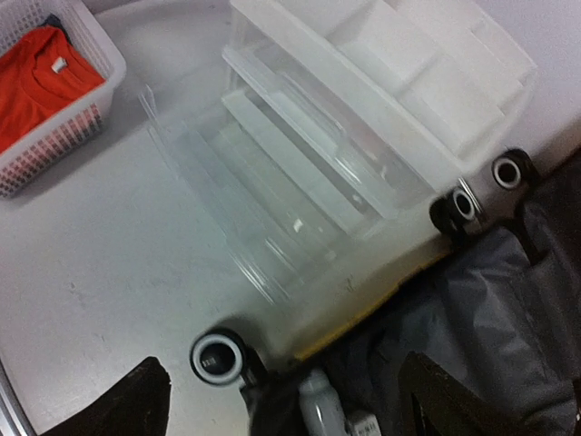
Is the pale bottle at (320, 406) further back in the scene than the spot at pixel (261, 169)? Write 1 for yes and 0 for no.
0

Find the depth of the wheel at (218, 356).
26.5 centimetres.

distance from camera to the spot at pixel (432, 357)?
34.0 centimetres.

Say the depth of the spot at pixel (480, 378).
34.3 centimetres.

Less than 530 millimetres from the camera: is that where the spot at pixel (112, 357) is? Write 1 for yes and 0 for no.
1

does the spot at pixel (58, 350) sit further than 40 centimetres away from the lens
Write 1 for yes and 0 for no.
0

